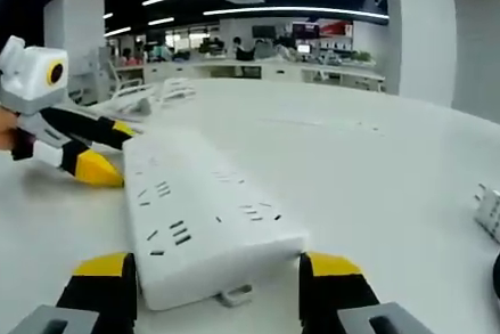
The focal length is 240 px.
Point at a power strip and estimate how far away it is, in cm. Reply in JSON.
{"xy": [208, 231], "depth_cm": 12.6}
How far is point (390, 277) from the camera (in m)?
0.112
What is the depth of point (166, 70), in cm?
288.4
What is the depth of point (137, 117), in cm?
45.9
